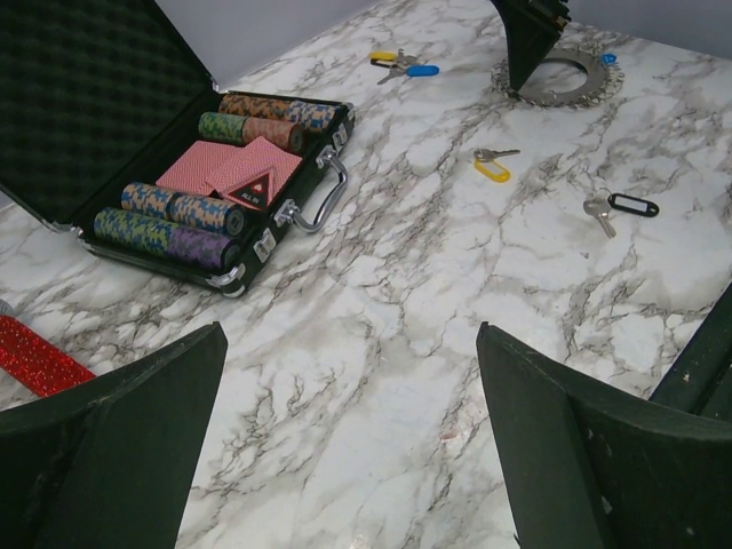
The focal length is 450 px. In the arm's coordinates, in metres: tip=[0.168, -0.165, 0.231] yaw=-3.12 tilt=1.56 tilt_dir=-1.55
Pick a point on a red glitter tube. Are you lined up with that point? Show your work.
Red glitter tube: at (47, 371)
Spot straight below the gripper: (402, 499)
Error right in the picture ≈ -0.296 m
Error up in the picture ≈ 0.101 m
Picture right, in the arm's axes = (cos(yaw), sin(yaw)) = (cos(-3.12), sin(-3.12)) = (-1.000, -0.022)
Picture up, in the arm's axes = (-sin(yaw), cos(yaw)) = (0.022, -1.000)
Move = error right · picture right + error up · picture up = -0.296 · (-1.000, -0.022) + 0.101 · (0.022, -1.000) = (0.298, -0.094) m
New position = tip + move = (0.168, -0.165) + (0.298, -0.094) = (0.466, -0.259) m
Distance to move = √(0.298² + (-0.094)²) = 0.312 m
Lined up (within 0.02 m)? 0.312 ≥ 0.02, so no
